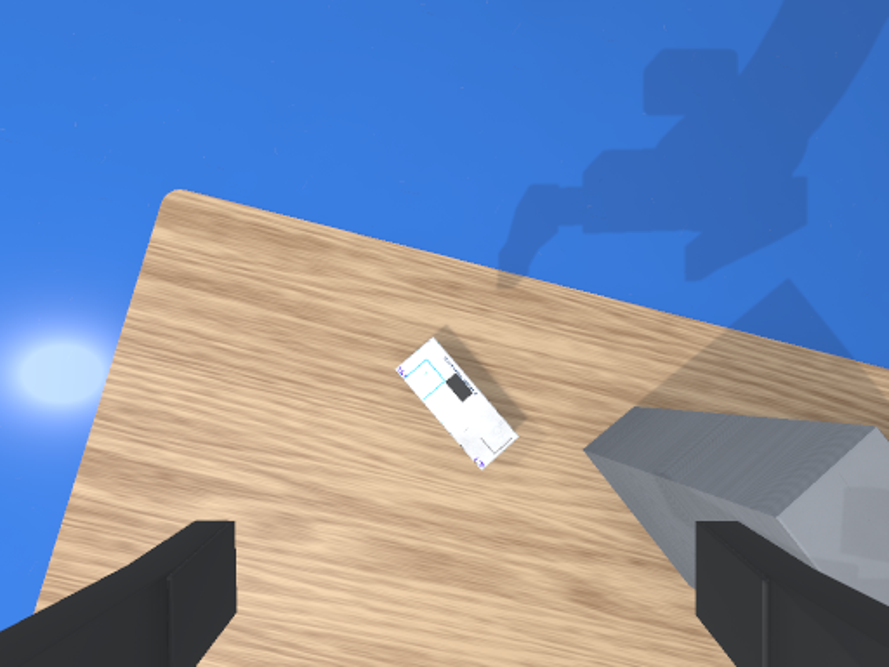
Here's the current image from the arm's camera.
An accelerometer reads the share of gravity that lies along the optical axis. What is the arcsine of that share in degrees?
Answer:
83
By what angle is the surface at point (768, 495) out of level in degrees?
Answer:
90
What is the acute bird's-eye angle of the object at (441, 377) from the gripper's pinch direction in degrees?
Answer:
50
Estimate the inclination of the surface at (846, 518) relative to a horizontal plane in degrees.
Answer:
0
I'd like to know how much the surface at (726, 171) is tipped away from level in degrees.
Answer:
0
